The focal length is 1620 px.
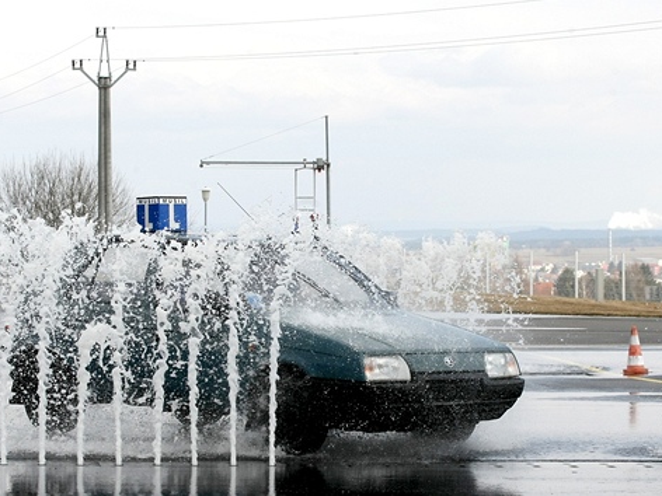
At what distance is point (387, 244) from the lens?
1017 inches

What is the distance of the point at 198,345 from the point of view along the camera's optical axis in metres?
11.0

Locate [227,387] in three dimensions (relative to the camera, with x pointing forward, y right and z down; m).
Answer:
(10.97, -0.70, 0.95)

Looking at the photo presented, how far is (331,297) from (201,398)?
1263 mm

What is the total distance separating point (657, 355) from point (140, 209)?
27.7 ft

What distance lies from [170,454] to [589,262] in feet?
114

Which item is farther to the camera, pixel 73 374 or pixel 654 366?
pixel 654 366

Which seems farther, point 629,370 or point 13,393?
point 629,370

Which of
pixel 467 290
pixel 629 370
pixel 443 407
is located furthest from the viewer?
pixel 467 290

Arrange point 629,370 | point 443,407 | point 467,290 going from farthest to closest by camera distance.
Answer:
point 467,290
point 629,370
point 443,407

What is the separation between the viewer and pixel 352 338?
1080 centimetres

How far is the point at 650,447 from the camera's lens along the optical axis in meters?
11.7

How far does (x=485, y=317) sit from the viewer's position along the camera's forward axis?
119ft

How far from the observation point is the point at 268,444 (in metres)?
11.0

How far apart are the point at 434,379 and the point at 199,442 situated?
72.2 inches

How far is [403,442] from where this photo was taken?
460 inches

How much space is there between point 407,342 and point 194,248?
1753mm

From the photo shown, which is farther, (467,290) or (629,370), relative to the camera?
(467,290)

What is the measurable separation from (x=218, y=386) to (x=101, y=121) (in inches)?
1192

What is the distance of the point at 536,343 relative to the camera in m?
26.3

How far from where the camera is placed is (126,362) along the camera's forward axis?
450 inches

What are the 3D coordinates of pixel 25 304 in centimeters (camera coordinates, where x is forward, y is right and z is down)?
(1178, -222, 41)

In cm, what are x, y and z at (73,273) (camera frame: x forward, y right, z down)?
(1198, -190, 19)
